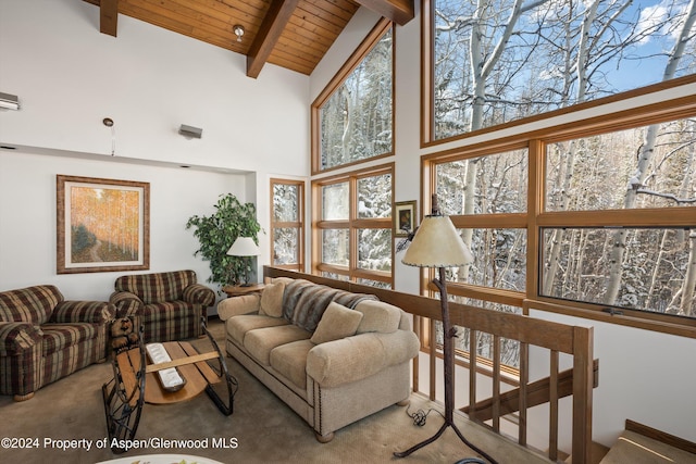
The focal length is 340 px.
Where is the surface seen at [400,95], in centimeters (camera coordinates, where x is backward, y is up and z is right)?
(-394, 161, 62)

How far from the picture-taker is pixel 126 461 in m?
1.42

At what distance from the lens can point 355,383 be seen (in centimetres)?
232

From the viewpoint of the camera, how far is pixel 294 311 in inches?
128

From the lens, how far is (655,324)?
2221 mm

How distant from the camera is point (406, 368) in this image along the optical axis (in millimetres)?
2627

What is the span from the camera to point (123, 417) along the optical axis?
2047mm

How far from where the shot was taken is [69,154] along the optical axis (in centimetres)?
393

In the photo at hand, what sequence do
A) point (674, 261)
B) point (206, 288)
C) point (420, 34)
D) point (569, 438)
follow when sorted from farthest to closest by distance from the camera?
point (206, 288) → point (420, 34) → point (569, 438) → point (674, 261)

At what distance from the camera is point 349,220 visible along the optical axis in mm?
4844

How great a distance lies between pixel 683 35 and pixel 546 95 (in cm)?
83

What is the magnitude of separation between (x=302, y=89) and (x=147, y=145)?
259 cm

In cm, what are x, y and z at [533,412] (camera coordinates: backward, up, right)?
(-290, -156, 160)

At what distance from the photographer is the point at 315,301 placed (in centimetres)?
306

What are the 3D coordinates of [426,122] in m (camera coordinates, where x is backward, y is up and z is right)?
(-3.71, 1.21, 0.87)

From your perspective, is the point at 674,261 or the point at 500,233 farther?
the point at 500,233

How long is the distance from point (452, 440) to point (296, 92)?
5.18 metres

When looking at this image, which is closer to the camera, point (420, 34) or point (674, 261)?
point (674, 261)

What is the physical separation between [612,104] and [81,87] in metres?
5.19

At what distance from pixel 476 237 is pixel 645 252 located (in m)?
1.28

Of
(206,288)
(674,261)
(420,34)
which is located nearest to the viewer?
(674,261)

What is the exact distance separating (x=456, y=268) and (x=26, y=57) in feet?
16.7

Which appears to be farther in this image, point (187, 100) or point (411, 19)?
point (187, 100)
